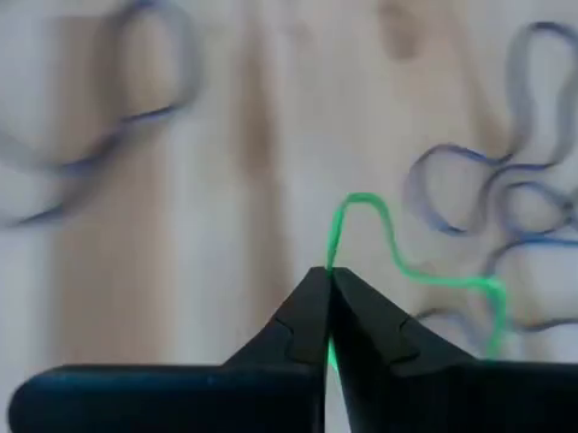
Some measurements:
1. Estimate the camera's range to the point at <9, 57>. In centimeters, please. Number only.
15
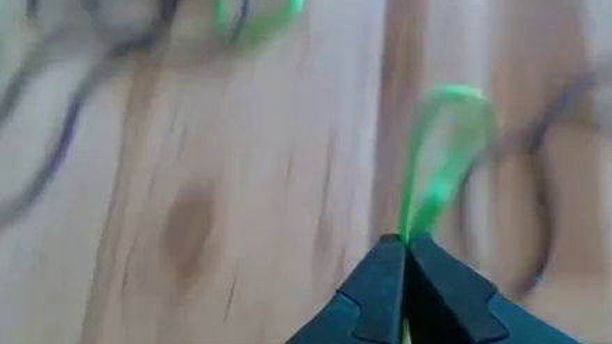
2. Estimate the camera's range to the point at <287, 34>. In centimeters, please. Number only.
19
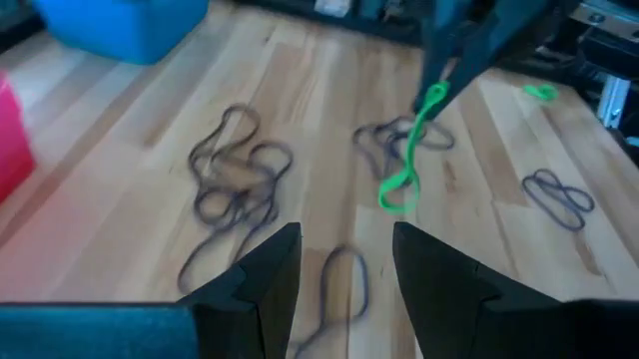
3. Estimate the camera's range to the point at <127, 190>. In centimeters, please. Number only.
24
